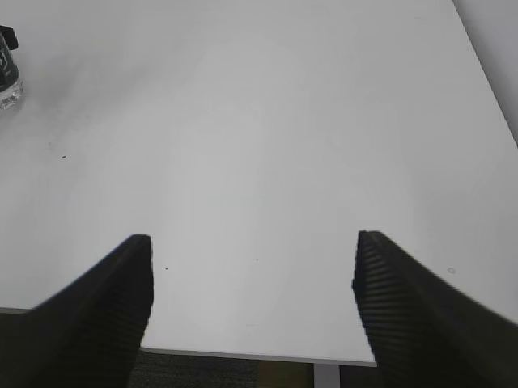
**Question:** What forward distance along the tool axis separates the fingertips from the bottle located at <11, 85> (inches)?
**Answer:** It's 12.0 inches.

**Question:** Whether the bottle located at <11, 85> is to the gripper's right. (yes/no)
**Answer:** no

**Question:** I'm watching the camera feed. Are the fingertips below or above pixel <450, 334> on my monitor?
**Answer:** The fingertips appear above pixel <450, 334> in the image.

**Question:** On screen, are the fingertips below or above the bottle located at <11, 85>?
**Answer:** The fingertips appear below the bottle located at <11, 85> in the photo.

